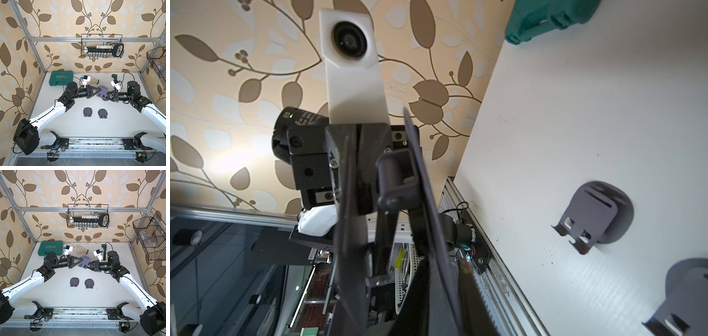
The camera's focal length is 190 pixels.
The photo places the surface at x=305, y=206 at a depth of 17cm.
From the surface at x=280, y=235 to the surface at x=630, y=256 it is 114cm.
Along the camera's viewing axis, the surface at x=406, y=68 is 67cm out.
